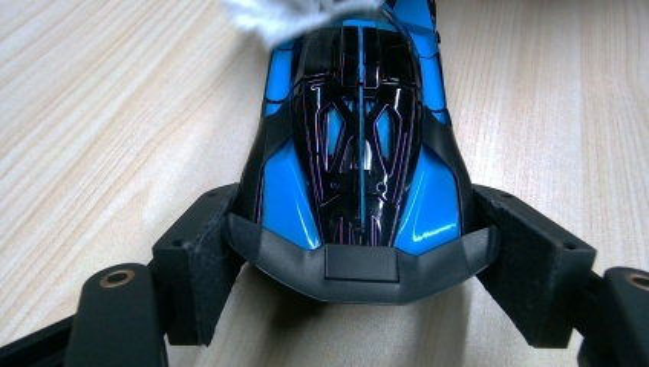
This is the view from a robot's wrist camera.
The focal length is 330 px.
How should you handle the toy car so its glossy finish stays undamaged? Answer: Grip it gently but firmly by its sides, and avoid scraping its shiny surface.
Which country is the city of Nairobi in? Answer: Kenya
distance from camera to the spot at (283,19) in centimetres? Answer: 10.4 cm
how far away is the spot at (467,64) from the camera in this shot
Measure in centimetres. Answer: 15.4 cm
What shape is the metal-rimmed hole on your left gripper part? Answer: The hole looks round.
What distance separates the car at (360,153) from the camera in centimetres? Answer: 8.2 cm
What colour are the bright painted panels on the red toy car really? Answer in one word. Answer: Blue
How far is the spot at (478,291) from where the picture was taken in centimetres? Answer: 10.6 cm
